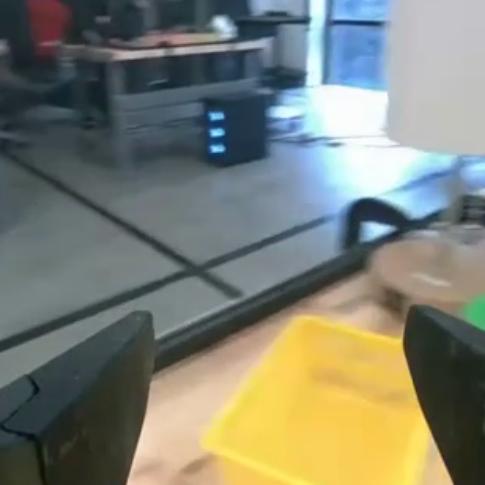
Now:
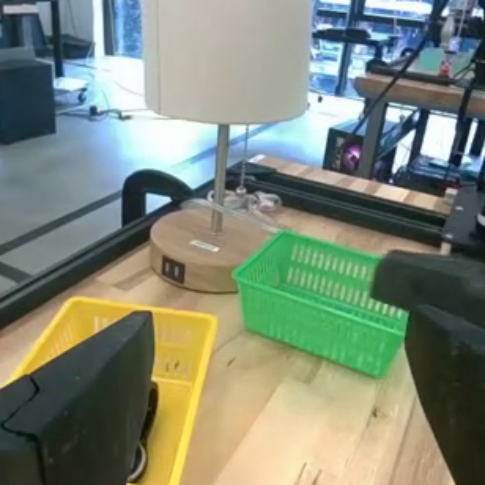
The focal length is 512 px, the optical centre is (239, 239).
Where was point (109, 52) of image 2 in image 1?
[324, 82]
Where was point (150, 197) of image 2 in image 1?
[365, 225]
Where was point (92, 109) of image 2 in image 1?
[302, 136]
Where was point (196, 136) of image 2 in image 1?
[408, 164]
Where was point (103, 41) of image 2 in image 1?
[319, 72]
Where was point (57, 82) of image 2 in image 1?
[271, 111]
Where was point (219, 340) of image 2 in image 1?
hidden
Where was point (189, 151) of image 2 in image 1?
[400, 180]
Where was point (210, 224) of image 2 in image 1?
[436, 258]
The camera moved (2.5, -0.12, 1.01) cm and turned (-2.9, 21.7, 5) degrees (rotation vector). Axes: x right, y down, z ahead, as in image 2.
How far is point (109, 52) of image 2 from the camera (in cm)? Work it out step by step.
In image 1: (324, 82)
Lens distortion: small
With the camera's turn undone = (324, 82) rotated by (2.9, -21.7, -5) degrees = (112, 52)
Shift in x = 112 - 109 = 3 px, too small to triangulate
Estimated depth: about 483.6 cm
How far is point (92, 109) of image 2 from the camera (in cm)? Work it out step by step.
In image 1: (302, 136)
Lens distortion: small
With the camera's turn undone = (302, 136) rotated by (2.9, -21.7, -5) degrees = (94, 108)
Shift in x = 94 - 92 = 2 px, too small to triangulate
Estimated depth: about 407.2 cm
